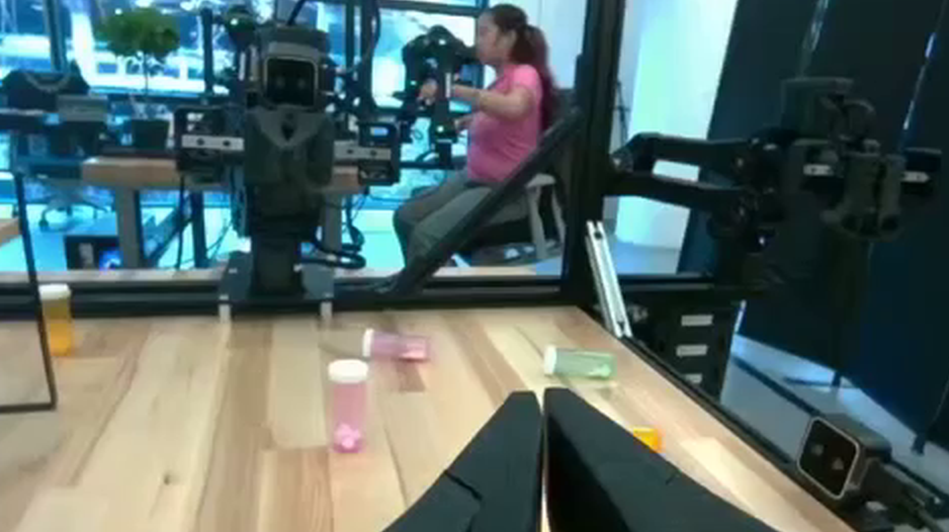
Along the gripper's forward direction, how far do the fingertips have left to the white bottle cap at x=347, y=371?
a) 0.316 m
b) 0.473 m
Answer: a
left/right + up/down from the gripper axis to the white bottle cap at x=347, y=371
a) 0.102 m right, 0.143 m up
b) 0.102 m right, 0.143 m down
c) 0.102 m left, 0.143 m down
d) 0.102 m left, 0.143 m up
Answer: c
